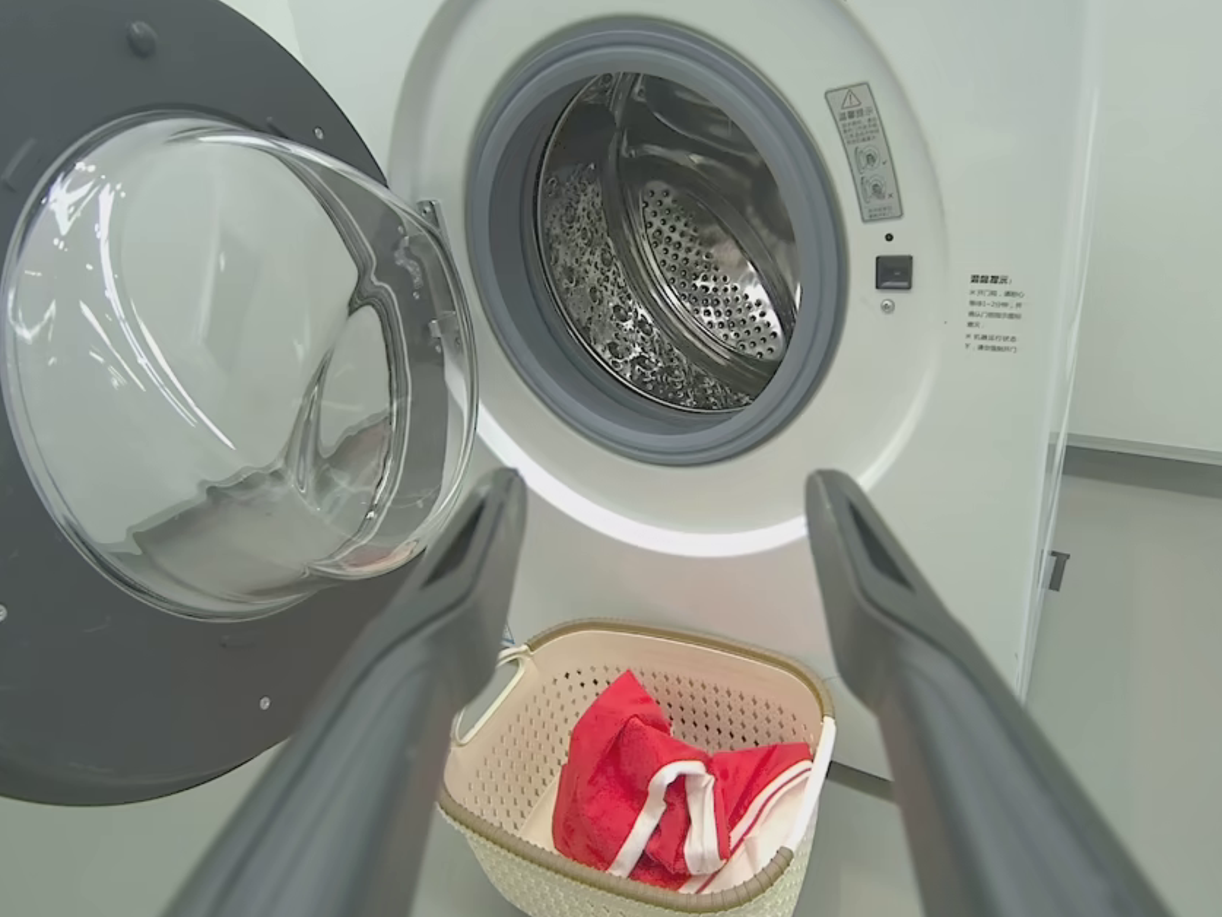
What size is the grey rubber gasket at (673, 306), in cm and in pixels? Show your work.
Actual size: about 31.3 cm
Opposite edges: (593, 24), (718, 461)
Apparent size = sqrt((718 - 593)^2 + (461 - 24)^2) = 455 px
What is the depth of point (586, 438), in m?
0.627
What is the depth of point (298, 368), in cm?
38.6
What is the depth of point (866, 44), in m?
0.385
